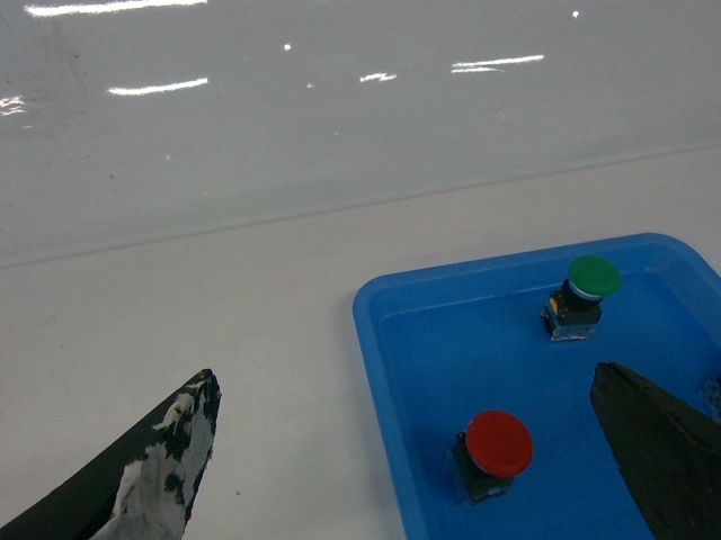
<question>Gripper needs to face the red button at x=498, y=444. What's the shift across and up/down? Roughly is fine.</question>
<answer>Jog 7 centimeters to the right and 15 centimeters down.</answer>
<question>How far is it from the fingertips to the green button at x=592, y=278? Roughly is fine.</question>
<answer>Close to 29 centimeters.</answer>
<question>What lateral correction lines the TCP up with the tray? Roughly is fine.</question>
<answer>My estimate is 6 centimeters to the right.</answer>
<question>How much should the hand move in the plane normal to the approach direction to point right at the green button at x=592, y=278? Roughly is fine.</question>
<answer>Aligning the claw with the green button at x=592, y=278 in the gripper frame takes 16 centimeters to the right and 10 centimeters down.</answer>
